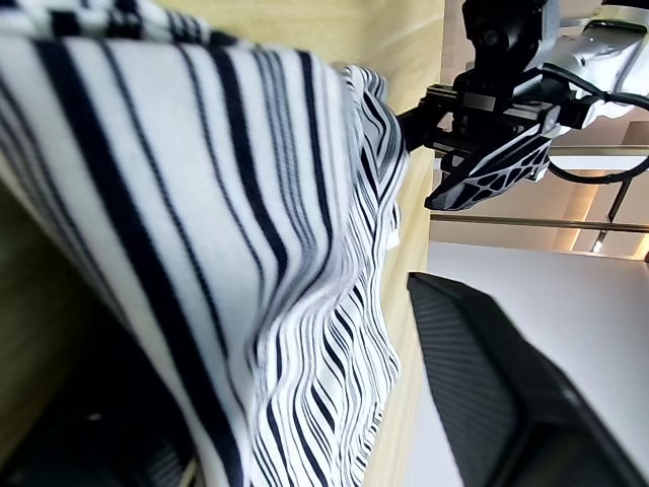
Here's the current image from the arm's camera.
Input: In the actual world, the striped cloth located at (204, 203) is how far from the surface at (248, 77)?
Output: 3.1 centimetres
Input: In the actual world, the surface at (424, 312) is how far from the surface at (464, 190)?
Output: 13.6 centimetres
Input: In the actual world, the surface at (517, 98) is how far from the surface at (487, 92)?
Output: 2.0 centimetres
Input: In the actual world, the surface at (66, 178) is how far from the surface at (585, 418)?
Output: 9.7 centimetres
